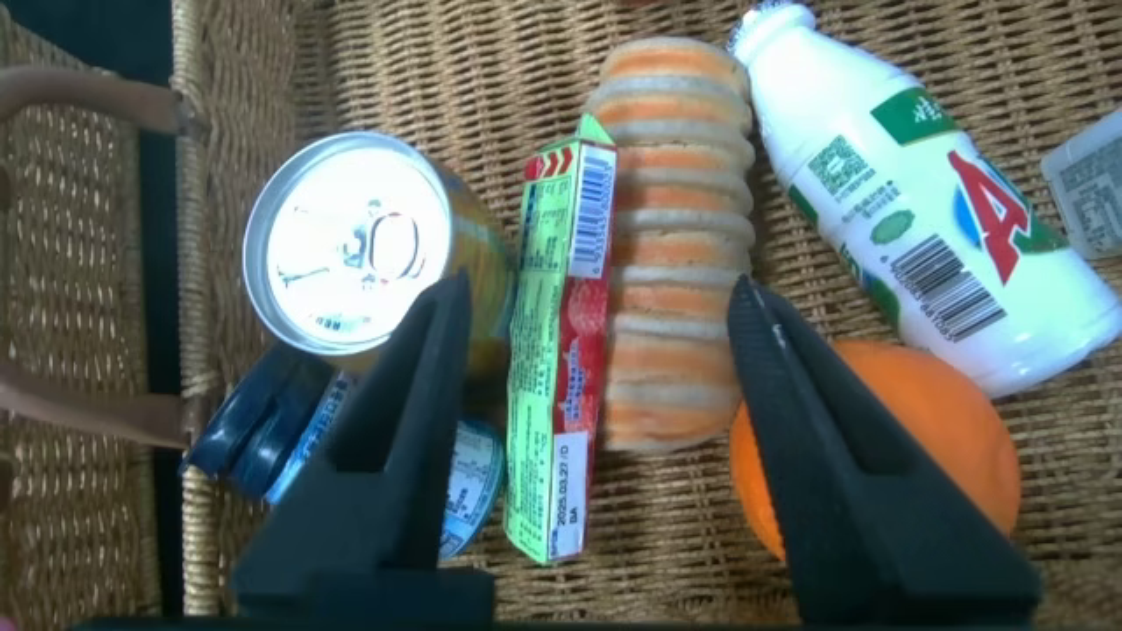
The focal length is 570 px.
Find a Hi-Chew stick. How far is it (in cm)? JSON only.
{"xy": [561, 333], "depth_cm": 17.0}
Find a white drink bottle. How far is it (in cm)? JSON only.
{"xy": [928, 193], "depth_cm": 16.5}
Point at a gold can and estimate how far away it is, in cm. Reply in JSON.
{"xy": [351, 237], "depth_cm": 14.9}
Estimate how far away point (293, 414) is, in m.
0.16
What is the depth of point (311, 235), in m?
0.15
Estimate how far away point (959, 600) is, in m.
0.07
